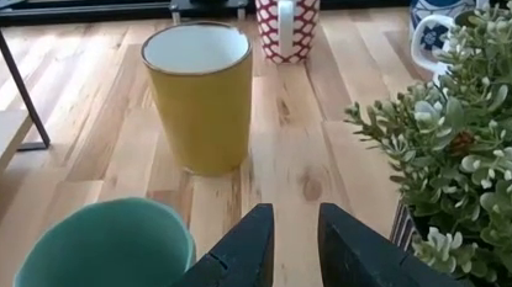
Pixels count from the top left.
If you moved straight from the lens to each object at the same pace, which trip, to the handle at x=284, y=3 or the teal mug at x=115, y=254, would be slower? Answer in JSON.
Answer: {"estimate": "the handle"}
Trading the positions of the yellow-patterned mug at x=196, y=52 and the teal mug at x=115, y=254, which of them, the yellow-patterned mug at x=196, y=52 or the teal mug at x=115, y=254, moves to the right? Answer in JSON.
Answer: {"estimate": "the teal mug"}
From the camera's view, the space between the yellow-patterned mug at x=196, y=52 and the teal mug at x=115, y=254 lies on which side of the yellow-patterned mug at x=196, y=52, left or right? Answer in JSON.
Answer: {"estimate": "left"}
If you ran a tape measure from the lens to each object, which of the yellow-patterned mug at x=196, y=52 or the teal mug at x=115, y=254 would give the smaller reading? Answer in JSON.
Answer: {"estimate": "the teal mug"}
Pushing a blind up over this picture from the bottom, which disappears first: the handle or the teal mug at x=115, y=254? Answer in JSON.
Answer: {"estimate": "the teal mug"}
